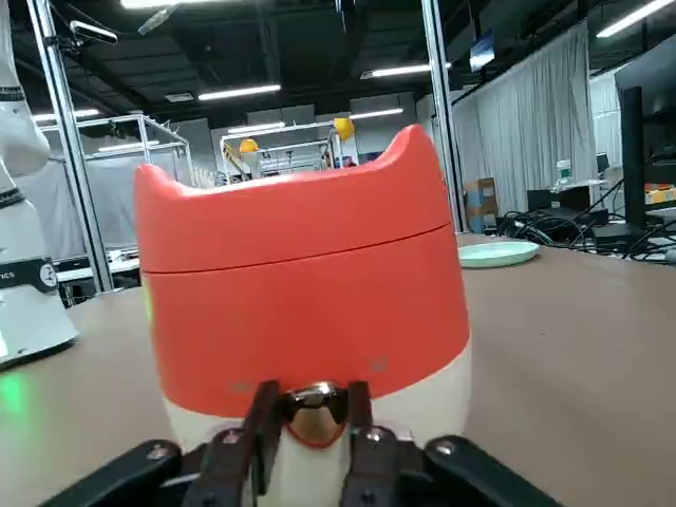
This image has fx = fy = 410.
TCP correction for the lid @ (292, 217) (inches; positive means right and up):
+0, +3
